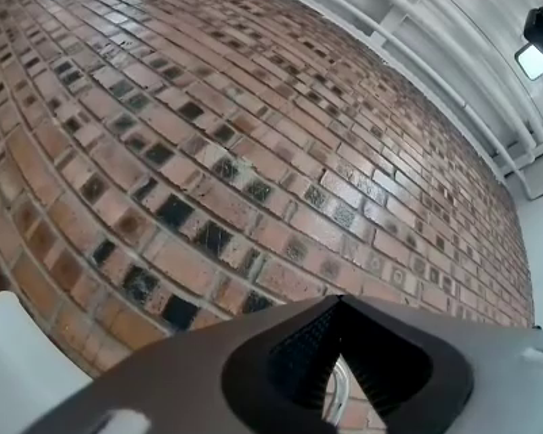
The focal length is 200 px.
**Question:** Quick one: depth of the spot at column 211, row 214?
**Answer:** 36.3 cm

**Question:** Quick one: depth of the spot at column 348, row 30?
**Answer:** 87.6 cm

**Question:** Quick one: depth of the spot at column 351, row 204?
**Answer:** 44.1 cm

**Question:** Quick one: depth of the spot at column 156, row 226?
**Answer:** 33.4 cm

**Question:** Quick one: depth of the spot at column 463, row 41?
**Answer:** 65.2 cm

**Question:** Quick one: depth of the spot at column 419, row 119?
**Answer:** 72.0 cm

